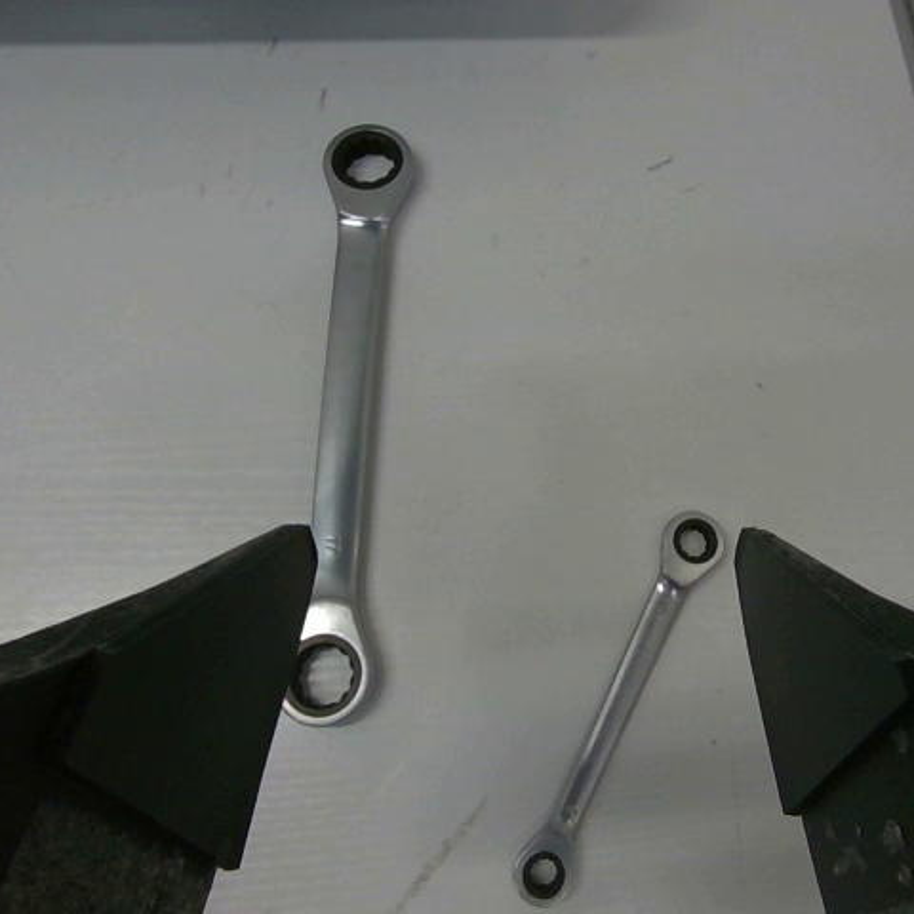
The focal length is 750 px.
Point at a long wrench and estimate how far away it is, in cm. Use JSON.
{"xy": [366, 204], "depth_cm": 29.6}
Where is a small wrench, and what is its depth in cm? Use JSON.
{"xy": [692, 551], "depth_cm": 27.2}
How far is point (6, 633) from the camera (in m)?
0.25
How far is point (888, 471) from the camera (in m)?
0.29
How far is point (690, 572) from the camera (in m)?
0.27
